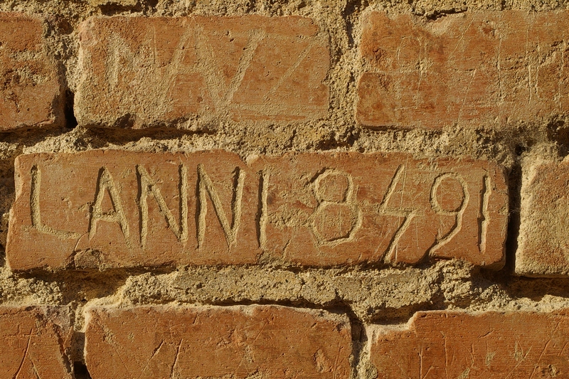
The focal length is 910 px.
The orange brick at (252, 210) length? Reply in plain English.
The actual length of the orange brick at (252, 210) is close to 25.8 cm.
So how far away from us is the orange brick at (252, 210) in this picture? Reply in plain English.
The distance between the lens and the orange brick at (252, 210) is 47.7 cm.
